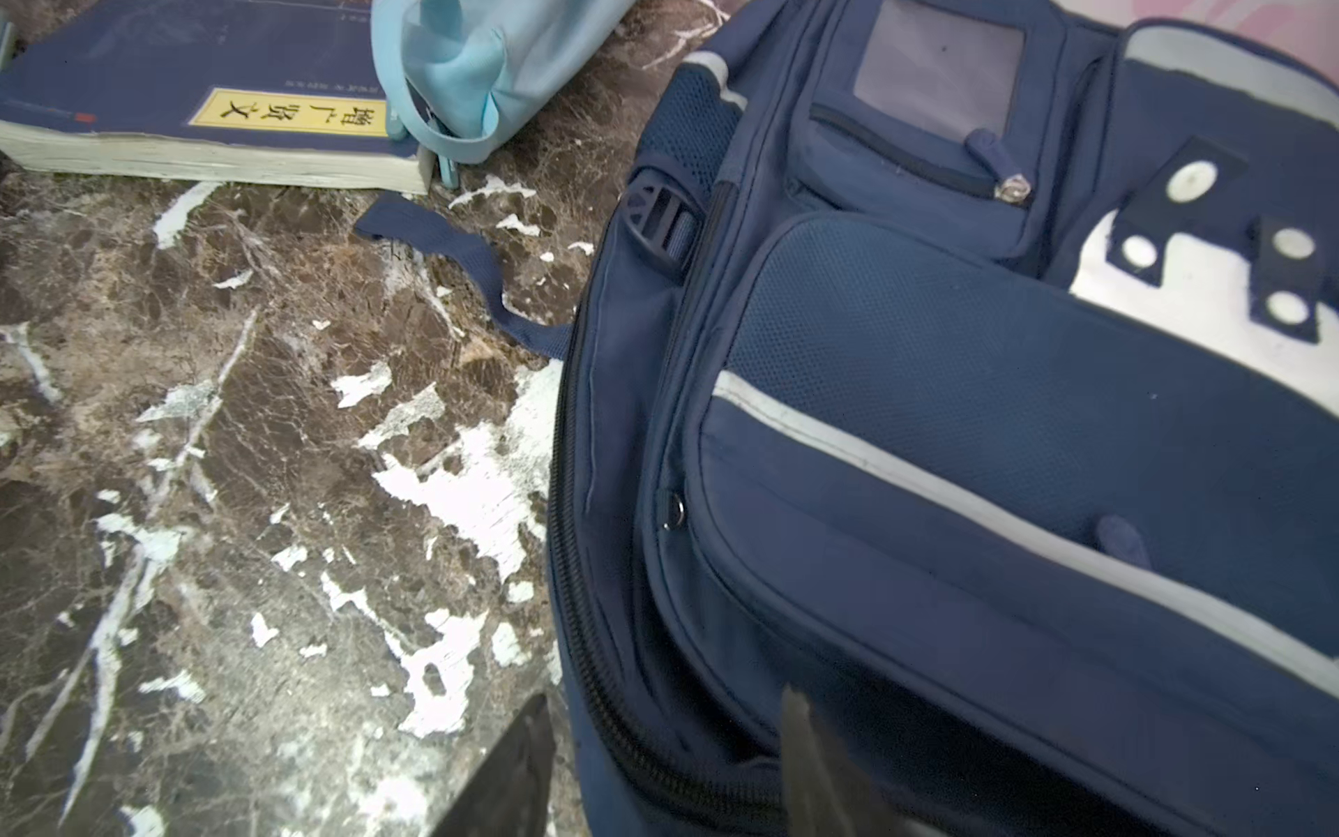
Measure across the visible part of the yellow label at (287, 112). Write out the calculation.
Actual size ≈ 8.8 cm
Edge pixels: (200, 106), (385, 120)
Size in the image = √((385 − 200)² + (120 − 106)²) = 186 px
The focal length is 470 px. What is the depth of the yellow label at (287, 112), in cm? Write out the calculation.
Distance = focal length × actual size / size in the image = 470 × 8.8 / 186 = 22.2 cm
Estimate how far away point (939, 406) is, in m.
0.17
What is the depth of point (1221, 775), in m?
0.12
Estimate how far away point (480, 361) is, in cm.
21.0
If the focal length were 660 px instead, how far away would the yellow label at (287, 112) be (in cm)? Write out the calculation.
Distance = focal length × actual size / size in the image = 660 × 8.8 / 186 = 31.2 cm
